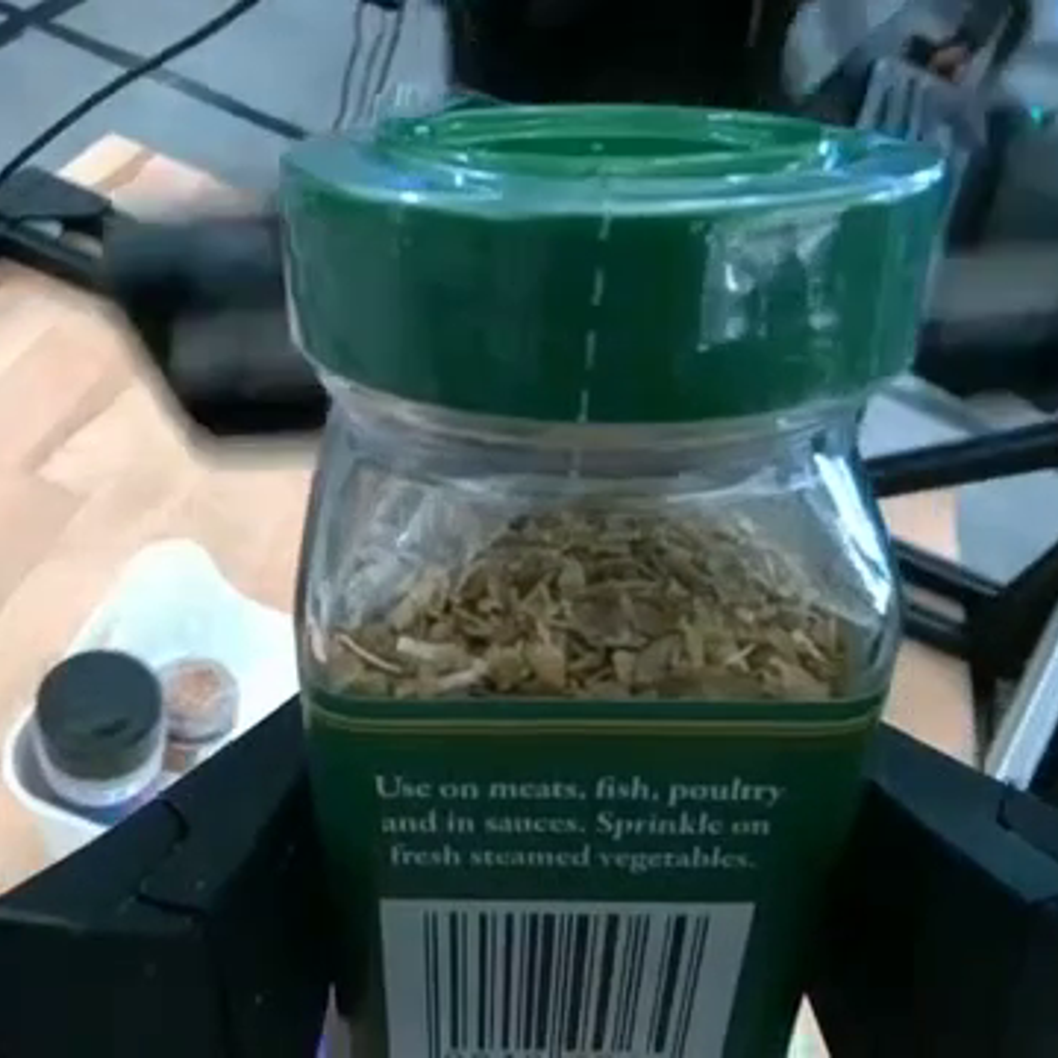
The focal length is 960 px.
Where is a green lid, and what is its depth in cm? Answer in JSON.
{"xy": [571, 263], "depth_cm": 5.1}
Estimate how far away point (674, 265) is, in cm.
5.0
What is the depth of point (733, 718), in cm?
6.3
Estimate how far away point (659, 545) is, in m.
0.06
